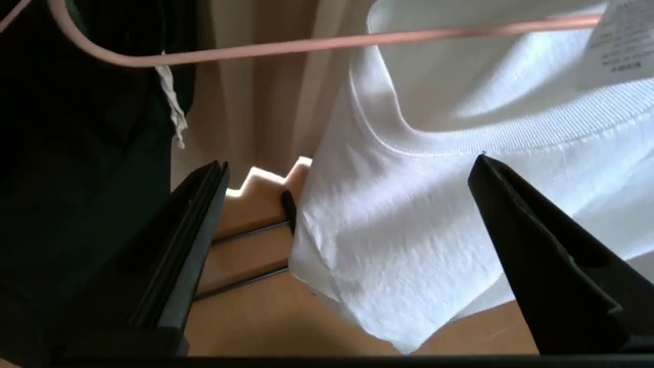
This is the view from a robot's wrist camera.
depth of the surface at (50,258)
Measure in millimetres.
The distance from the camera to the surface at (50,258) is 320 millimetres.
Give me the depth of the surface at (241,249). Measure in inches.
Measured from the camera, the surface at (241,249) is 47.2 inches away.
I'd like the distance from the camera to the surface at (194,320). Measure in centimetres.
Seen from the camera, the surface at (194,320) lies at a depth of 103.8 centimetres.
